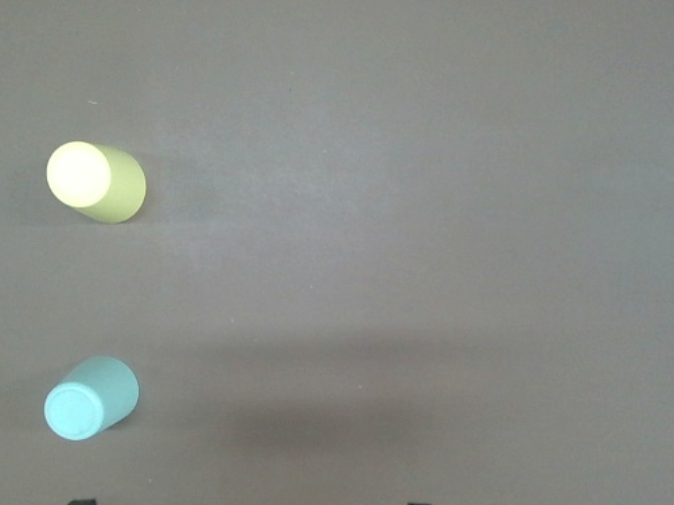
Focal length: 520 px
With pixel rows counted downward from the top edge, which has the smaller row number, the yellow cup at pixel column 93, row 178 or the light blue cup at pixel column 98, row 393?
the yellow cup

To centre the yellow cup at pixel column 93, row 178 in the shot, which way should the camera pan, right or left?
left

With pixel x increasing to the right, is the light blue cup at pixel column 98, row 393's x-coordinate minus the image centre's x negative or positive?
negative

